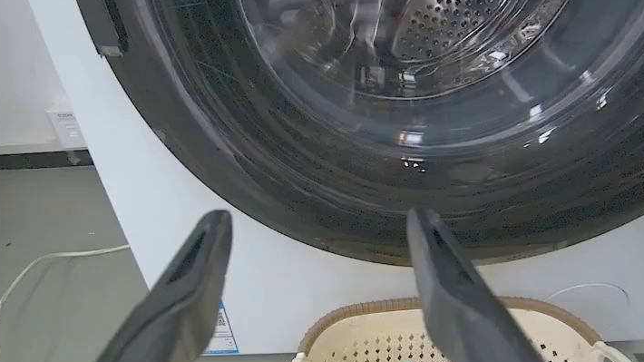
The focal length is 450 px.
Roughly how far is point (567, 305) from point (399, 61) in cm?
34.1

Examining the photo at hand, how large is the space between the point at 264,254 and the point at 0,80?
85.9 centimetres

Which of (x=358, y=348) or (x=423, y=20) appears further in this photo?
(x=358, y=348)

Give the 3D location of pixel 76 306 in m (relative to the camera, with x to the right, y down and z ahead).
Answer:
(-0.395, 0.201, 0.703)

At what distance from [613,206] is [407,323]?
0.755 feet

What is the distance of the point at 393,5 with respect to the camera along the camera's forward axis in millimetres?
364

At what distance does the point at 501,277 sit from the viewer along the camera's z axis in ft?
1.523

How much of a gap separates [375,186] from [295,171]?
0.067 metres

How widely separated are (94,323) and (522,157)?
0.644 meters

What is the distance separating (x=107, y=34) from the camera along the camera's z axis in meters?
0.291

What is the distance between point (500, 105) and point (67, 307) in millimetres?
703

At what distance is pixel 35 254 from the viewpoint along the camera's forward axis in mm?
822

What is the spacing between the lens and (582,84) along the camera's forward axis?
352 millimetres

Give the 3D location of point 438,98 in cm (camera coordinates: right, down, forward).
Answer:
(10.3, -7.3, 39.6)

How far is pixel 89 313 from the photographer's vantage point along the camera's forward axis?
0.687 m

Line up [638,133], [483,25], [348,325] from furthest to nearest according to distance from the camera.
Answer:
1. [348,325]
2. [483,25]
3. [638,133]

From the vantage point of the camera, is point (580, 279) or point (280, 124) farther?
point (580, 279)

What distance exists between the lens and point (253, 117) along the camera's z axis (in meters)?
0.343

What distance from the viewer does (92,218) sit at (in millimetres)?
897

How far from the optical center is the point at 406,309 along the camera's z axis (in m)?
0.460

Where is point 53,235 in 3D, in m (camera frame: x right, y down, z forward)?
(-0.526, 0.107, 0.864)

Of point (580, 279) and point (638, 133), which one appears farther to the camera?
point (580, 279)

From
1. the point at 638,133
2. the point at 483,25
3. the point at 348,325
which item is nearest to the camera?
the point at 638,133
